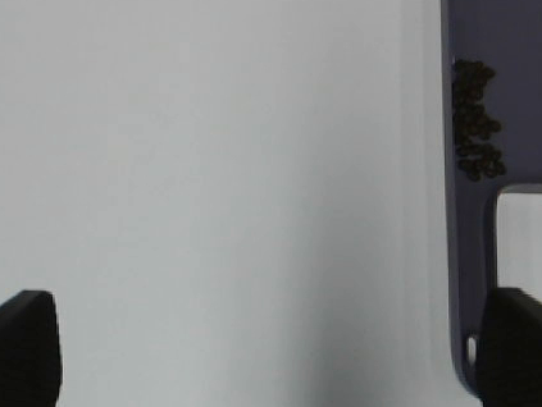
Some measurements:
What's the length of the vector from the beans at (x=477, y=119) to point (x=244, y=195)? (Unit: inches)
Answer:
Just about 7.2 in.
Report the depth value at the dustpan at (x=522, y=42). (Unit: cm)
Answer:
The camera is 48.8 cm from the dustpan at (x=522, y=42).
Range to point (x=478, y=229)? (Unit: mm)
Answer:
Approximately 456 mm.
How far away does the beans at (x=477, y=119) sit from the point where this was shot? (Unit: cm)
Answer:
47.4 cm.
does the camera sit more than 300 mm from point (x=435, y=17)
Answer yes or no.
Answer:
Yes
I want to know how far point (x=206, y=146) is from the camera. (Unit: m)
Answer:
Around 0.474 m.
